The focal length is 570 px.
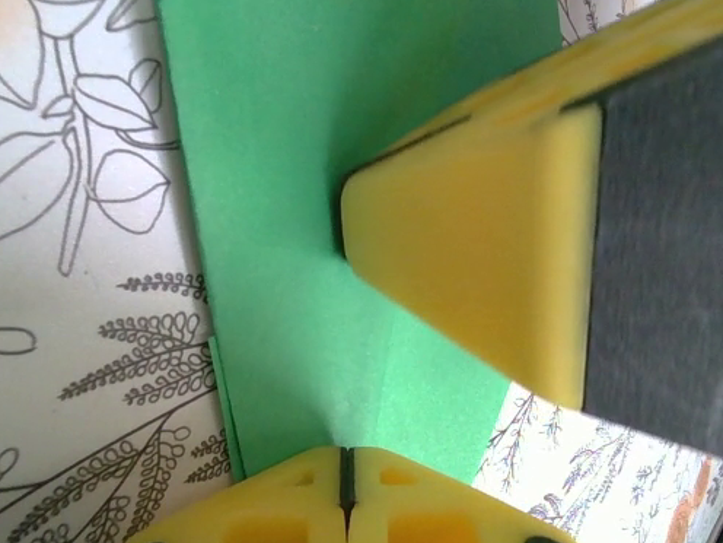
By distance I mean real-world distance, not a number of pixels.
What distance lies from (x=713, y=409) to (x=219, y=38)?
0.235 ft

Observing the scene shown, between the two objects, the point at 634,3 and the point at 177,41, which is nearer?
the point at 177,41

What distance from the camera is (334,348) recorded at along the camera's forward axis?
0.091 metres

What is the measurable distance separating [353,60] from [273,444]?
2.30 inches

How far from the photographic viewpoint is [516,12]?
0.115 meters

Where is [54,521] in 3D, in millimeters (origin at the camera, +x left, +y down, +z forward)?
(35, 29, 63)

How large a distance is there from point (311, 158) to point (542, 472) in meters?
0.121

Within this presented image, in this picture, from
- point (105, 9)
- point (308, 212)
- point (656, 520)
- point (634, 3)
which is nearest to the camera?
point (105, 9)

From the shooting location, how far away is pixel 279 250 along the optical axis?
0.261ft

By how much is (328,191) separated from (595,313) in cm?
4.0

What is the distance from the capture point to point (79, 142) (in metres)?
0.059

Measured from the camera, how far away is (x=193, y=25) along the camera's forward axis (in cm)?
6.5

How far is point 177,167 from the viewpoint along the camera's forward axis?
0.068m

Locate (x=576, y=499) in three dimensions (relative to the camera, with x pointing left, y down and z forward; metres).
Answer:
(-0.067, 0.072, 0.181)

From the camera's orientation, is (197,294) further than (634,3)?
No

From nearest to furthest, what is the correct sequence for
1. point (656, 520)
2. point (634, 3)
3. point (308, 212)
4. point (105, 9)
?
point (105, 9)
point (308, 212)
point (634, 3)
point (656, 520)

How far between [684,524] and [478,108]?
11.91 inches

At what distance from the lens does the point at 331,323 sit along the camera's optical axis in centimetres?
9.0

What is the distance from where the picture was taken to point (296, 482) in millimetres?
78

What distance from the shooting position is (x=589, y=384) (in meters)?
0.067

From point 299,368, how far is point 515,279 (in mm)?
36

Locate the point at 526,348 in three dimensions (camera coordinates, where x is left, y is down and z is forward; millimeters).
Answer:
(-19, 9, 67)

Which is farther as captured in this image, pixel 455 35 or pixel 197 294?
pixel 455 35
